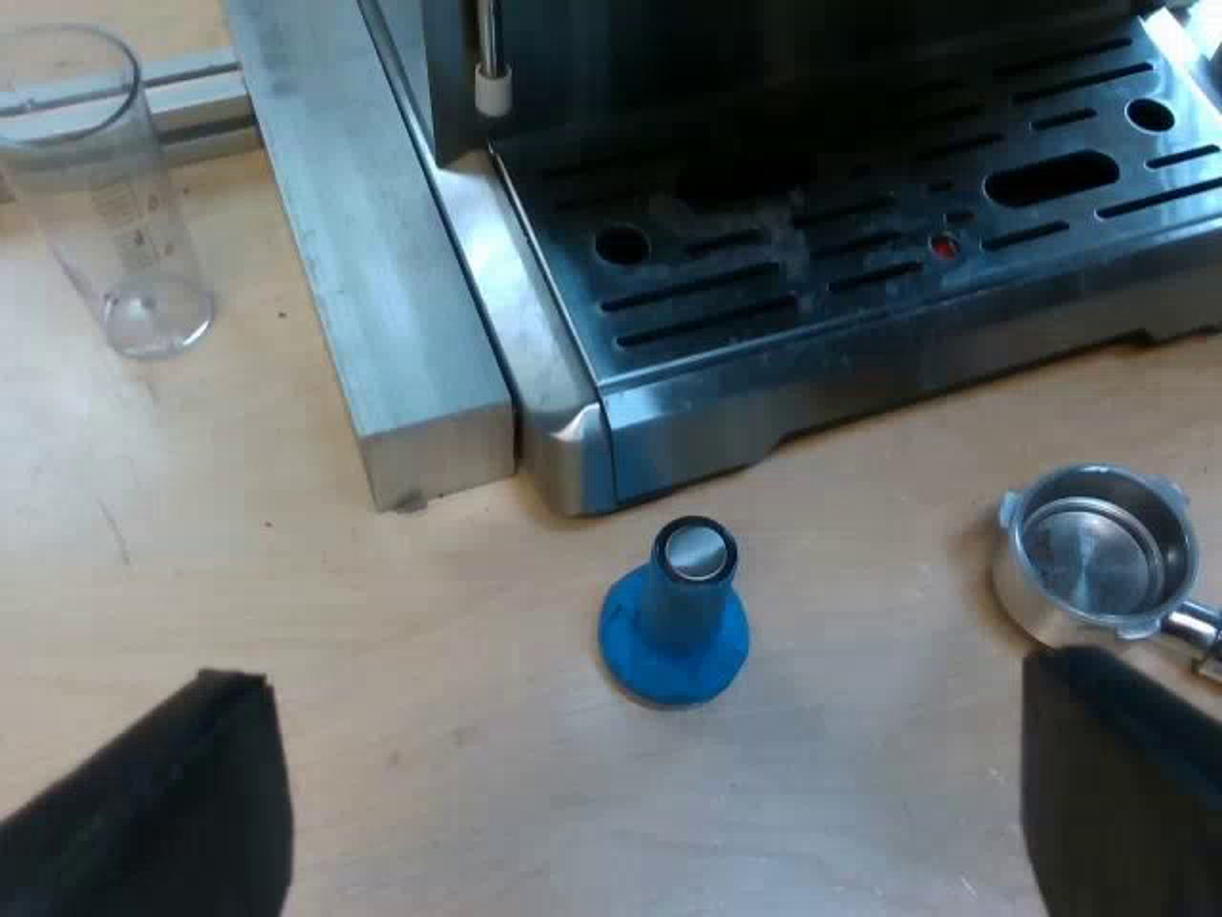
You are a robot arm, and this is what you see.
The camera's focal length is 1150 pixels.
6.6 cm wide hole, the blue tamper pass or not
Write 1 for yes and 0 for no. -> 1
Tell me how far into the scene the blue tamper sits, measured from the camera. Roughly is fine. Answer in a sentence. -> That's 36 cm.
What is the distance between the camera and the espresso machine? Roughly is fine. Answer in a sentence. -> The camera is 41 cm from the espresso machine.
